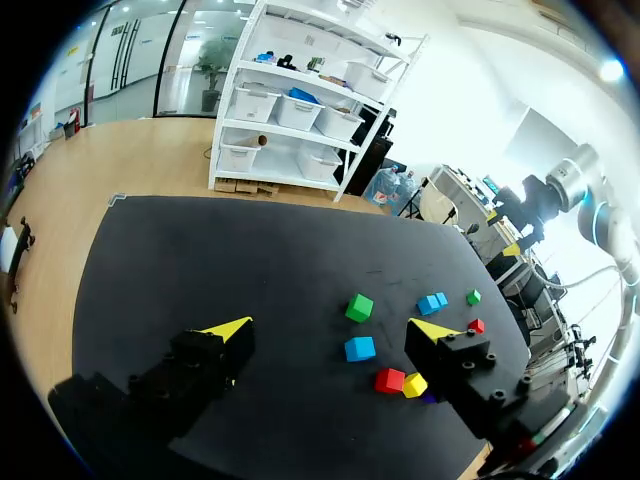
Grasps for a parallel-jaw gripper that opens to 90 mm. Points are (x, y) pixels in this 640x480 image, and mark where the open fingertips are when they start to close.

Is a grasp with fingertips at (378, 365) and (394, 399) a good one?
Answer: Yes

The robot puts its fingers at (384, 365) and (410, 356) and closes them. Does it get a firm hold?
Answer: No

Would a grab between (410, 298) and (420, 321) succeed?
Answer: No

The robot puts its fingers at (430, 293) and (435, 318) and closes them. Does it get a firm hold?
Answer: Yes

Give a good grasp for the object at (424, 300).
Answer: [[425, 295], [435, 316]]

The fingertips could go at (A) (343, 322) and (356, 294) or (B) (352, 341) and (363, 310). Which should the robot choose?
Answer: A

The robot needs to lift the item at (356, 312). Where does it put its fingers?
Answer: [[341, 303], [370, 317]]

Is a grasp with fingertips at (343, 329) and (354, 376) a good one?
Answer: Yes

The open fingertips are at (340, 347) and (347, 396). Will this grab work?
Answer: No

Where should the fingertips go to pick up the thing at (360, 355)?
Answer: [[333, 348], [377, 356]]

